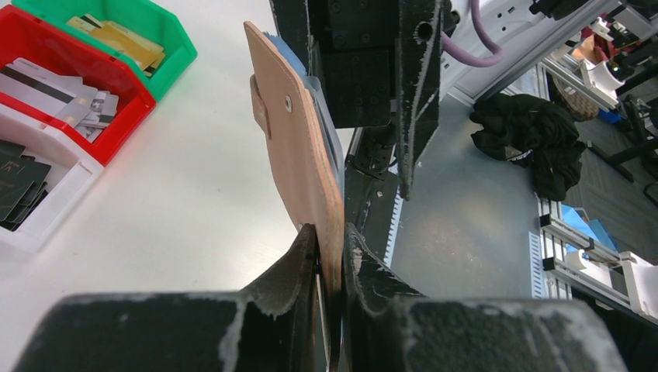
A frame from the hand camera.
(1) Say the depth of the card holder near (299, 155). Reply in plain English.
Solution: From the viewpoint of this photo, the card holder near (299, 155) is 5.0 in away.
(2) Relative to the camera, is point (372, 52) farther off than point (518, 201)?
Solution: no
(3) Estimate the camera's range to point (312, 47). Reply in plain English.
Solution: Along the camera's viewing axis, point (312, 47) is 6.9 in out.
(4) How far does the card holder near (299, 155) sit from point (56, 60)? Reply in plain English.
Solution: The straight-line distance between point (56, 60) and the card holder near (299, 155) is 19.7 in.
(5) Tell me the distance from the viewpoint to point (494, 159). Reply in plain English.
Solution: The estimated depth of point (494, 159) from the camera is 32.6 in.
(6) Say how far point (312, 47) is from point (372, 52). Reply in plain English.
Solution: The actual distance between point (312, 47) and point (372, 52) is close to 1.5 in.
(7) What's the range from the camera to point (475, 241)? Reply in plain English.
Solution: From where the picture was taken, point (475, 241) is about 26.8 in away.
(8) Any idea how far point (475, 241) is from point (494, 159)? Reply in plain English.
Solution: The distance from point (475, 241) to point (494, 159) is 10.1 in.
